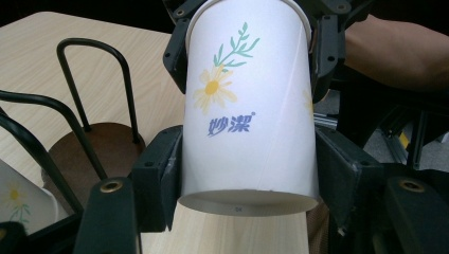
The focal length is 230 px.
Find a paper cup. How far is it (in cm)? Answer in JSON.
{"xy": [250, 177], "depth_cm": 6.8}
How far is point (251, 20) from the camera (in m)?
0.08
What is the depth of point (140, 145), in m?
0.28
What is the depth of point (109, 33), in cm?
49.5
